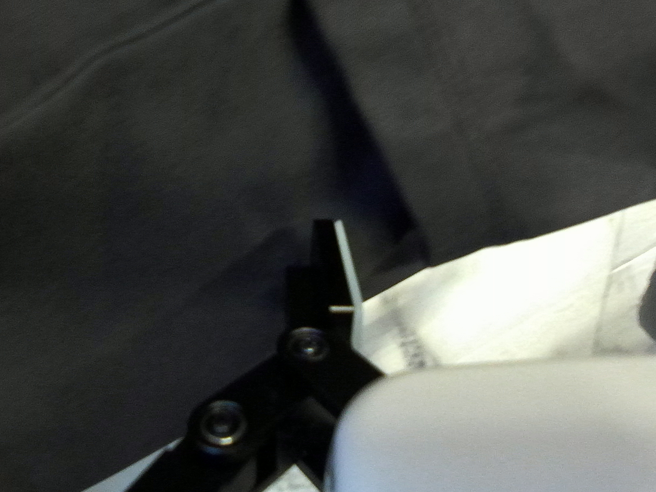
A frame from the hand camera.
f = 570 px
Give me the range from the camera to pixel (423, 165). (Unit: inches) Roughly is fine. 6 inches
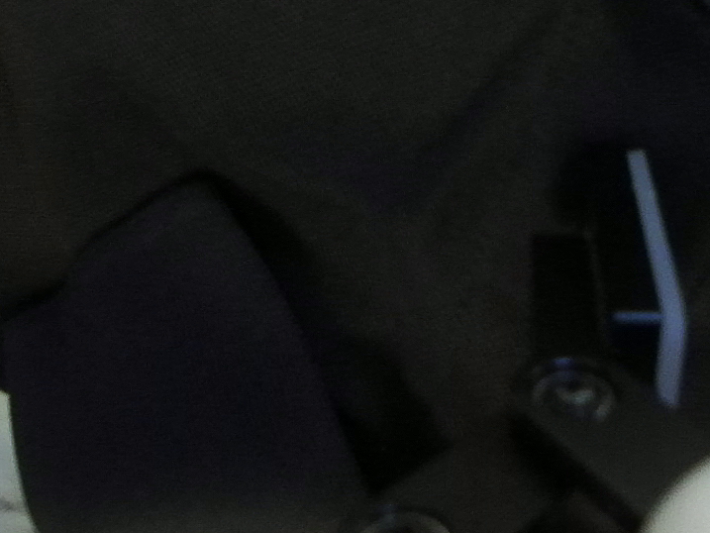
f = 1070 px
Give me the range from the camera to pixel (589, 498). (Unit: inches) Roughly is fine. 4 inches
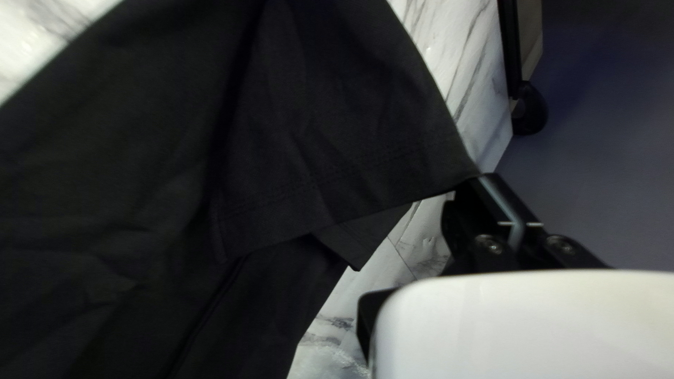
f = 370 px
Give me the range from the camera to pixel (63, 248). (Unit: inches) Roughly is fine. 6 inches
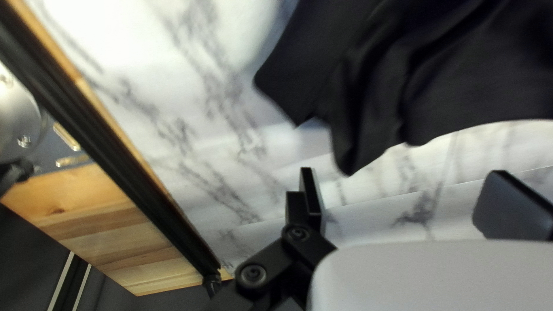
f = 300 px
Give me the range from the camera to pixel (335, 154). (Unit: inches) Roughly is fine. 10 inches
